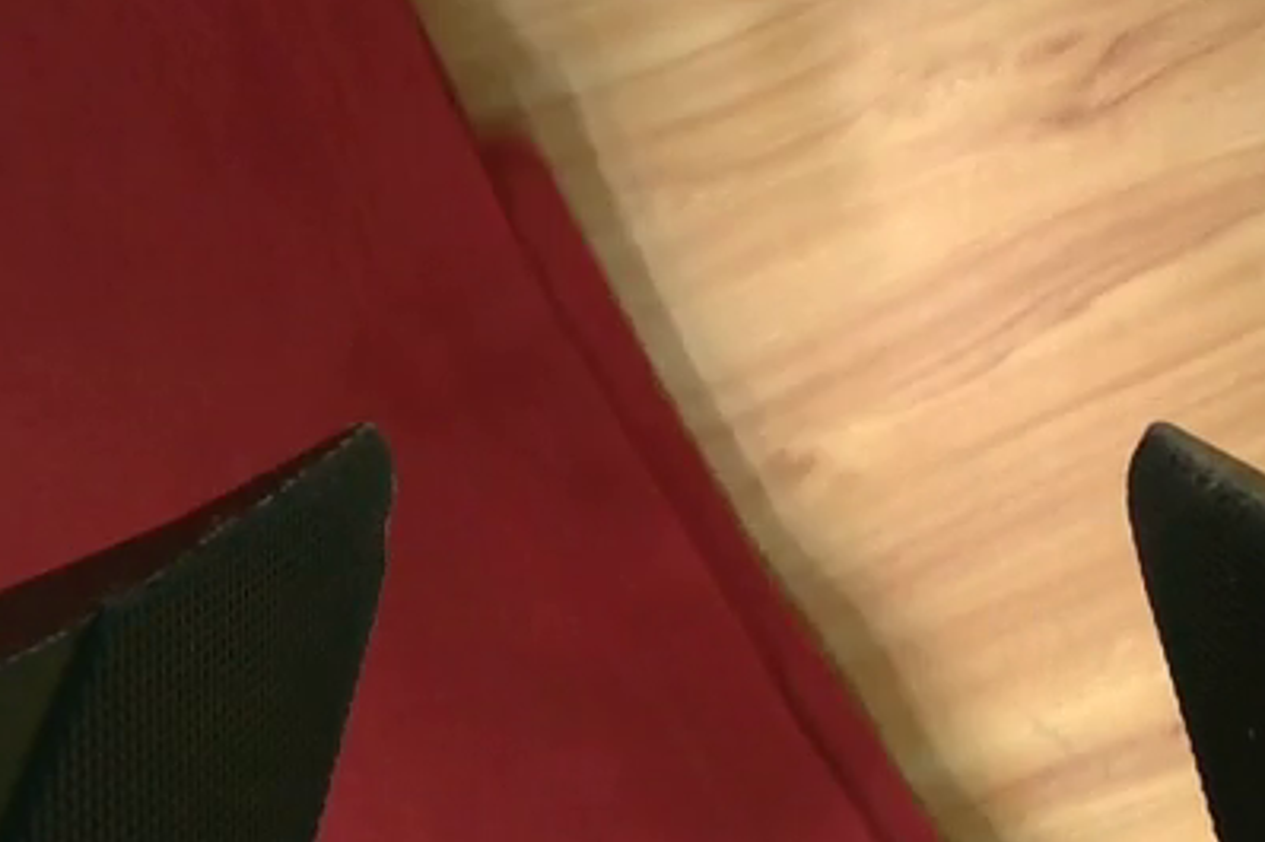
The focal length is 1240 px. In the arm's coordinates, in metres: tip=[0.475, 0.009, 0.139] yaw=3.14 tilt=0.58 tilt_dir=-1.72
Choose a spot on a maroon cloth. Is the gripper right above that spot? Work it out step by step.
Maroon cloth: at (131, 198)
Spot straight below the gripper: (715, 230)
Error right in the image ~ -0.114 m
Error up in the image ~ 0.011 m
Image right, in the arm's axes = (cos(yaw), sin(yaw)) = (cos(3.14), sin(3.14)) = (-1.000, 0.002)
Image up, in the arm's axes = (-sin(yaw), cos(yaw)) = (-0.002, -1.000)
Move = error right * image right + error up * image up = -0.114 * (-1.000, 0.002) + 0.011 * (-0.002, -1.000) = (0.114, -0.011) m
Goal = tip + move = (0.475, 0.009) + (0.114, -0.011) = (0.589, -0.002) m
Length of the move = sqrt(0.114**2 + (-0.011)**2) = 0.115 m
Lined up (within 0.02 m)? 0.115 >= 0.02, so no
